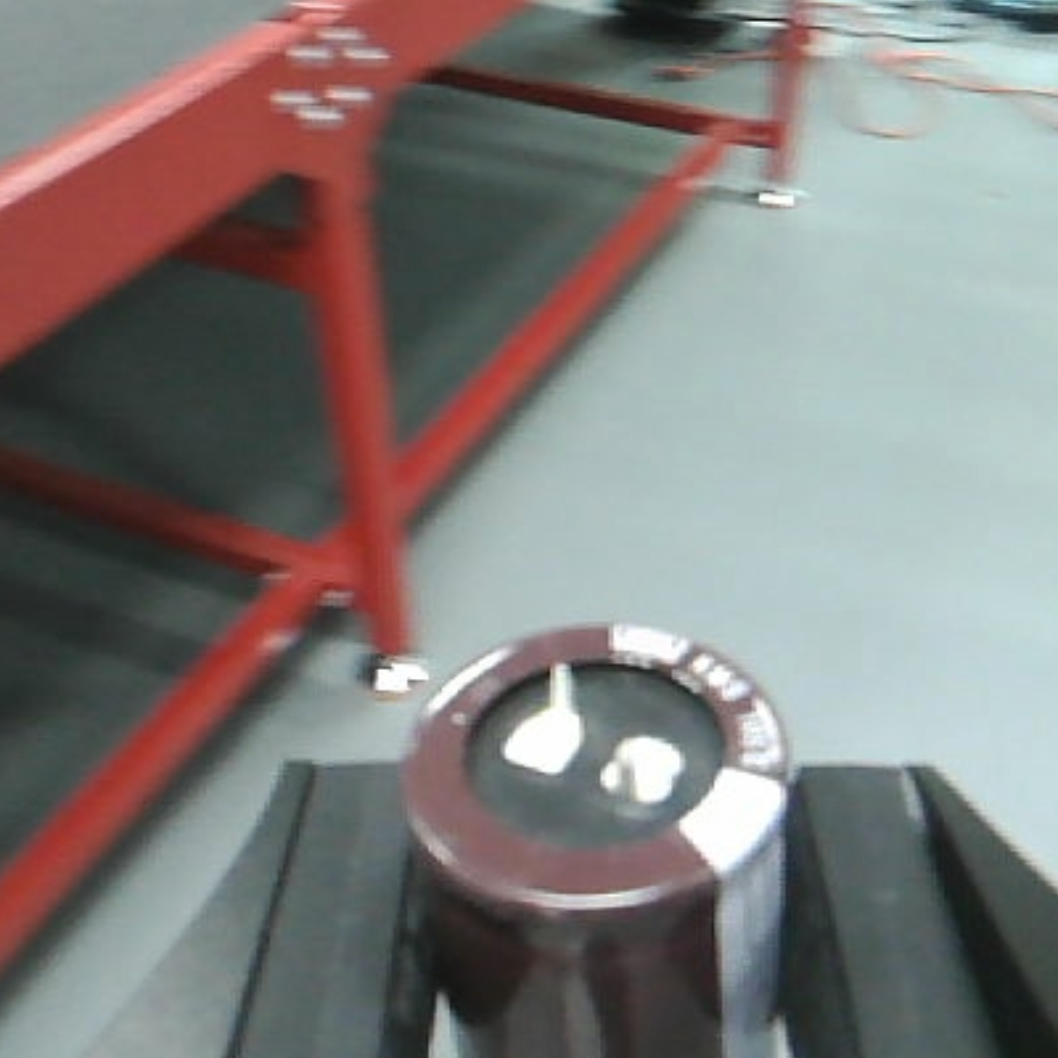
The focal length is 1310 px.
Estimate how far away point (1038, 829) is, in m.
1.36
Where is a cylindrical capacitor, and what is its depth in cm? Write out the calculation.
Pixel: (599, 773)
Opposite edges: (429, 903), (781, 903)
Span in the image = 781 − 429 = 352 px
Real span ≈ 3.0 cm
Distance = focal length × real span ÷ span in the image = 1310 × 3.0 ÷ 352 = 11.2 cm
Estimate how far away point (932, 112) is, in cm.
303.3
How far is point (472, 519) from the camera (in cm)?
179.9
